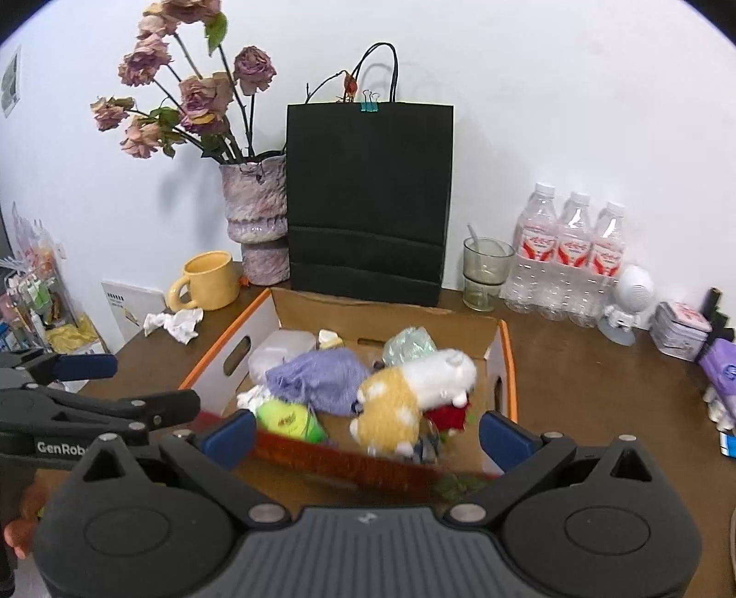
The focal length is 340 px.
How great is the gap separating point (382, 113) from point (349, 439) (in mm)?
417

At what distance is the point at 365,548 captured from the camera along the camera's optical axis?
0.154ft

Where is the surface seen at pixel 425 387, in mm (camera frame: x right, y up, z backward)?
(52, -53, -318)

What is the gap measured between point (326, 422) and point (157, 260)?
2.672ft

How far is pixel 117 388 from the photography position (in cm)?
40.3

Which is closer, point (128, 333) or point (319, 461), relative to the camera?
point (319, 461)

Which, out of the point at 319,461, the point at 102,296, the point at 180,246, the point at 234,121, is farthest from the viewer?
the point at 102,296

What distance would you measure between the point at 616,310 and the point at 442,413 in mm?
418

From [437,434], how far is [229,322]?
38.3 centimetres

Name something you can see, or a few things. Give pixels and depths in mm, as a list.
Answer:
- yellow-and-white plush toy [405,396]: 315 mm
- yellow-green ball [288,419]: 334 mm
- crumpled white tissue [177,324]: 505 mm

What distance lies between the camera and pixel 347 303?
1.509 feet

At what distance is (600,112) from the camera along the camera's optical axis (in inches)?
14.21

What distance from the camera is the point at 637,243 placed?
45.4 cm

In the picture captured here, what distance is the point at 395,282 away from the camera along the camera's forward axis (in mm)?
530

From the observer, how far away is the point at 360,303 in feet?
1.491

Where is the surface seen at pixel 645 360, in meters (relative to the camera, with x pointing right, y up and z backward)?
(0.482, -0.051, -0.452)

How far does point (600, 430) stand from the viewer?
1.145 ft

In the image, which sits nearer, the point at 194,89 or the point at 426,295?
the point at 194,89
